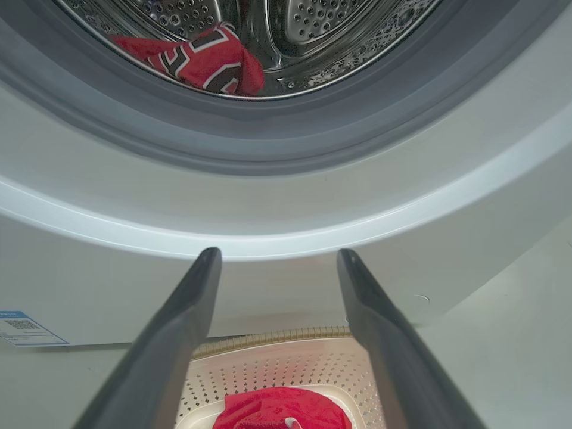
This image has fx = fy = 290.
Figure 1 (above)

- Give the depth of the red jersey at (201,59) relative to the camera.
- 0.204 meters
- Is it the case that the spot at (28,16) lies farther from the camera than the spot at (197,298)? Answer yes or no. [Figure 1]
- Yes
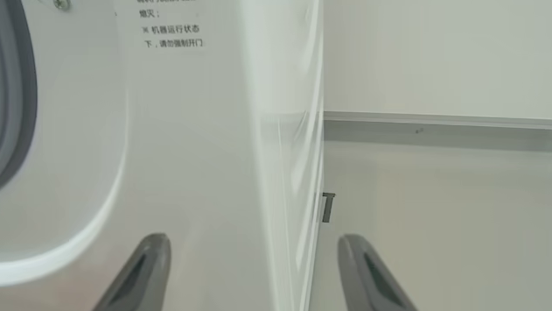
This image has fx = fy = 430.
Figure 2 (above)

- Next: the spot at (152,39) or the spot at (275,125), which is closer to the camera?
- The spot at (152,39)
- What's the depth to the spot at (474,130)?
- 0.898 meters
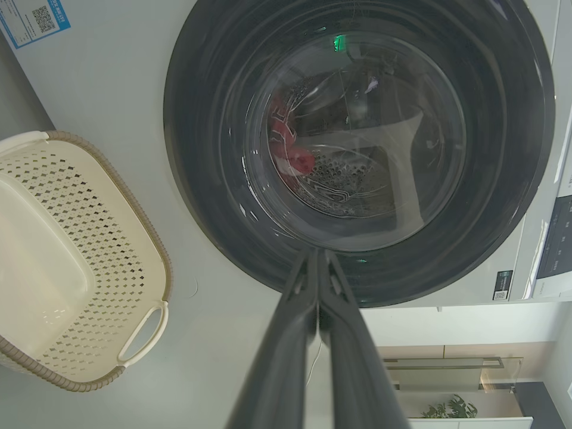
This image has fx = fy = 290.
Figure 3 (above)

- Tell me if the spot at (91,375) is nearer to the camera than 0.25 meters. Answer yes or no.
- No
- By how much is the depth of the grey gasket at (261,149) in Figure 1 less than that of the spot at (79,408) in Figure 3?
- 0.304 meters
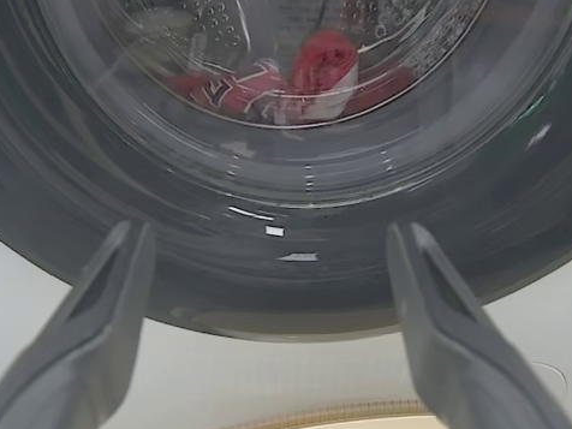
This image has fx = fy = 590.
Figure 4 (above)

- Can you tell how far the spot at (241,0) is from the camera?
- 0.376 meters
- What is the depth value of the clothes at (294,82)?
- 0.418 meters
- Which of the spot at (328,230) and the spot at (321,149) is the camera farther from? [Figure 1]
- The spot at (328,230)
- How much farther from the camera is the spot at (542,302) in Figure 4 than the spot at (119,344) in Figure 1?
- 0.061 meters
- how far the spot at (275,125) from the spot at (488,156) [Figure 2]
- 0.692 meters
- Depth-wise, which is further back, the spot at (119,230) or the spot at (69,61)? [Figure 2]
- The spot at (119,230)
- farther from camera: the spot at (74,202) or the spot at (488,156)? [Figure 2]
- The spot at (488,156)
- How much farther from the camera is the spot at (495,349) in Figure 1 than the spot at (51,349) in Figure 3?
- 0.058 meters
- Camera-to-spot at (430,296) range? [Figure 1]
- 0.355 meters
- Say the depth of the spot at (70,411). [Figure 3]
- 0.474 meters
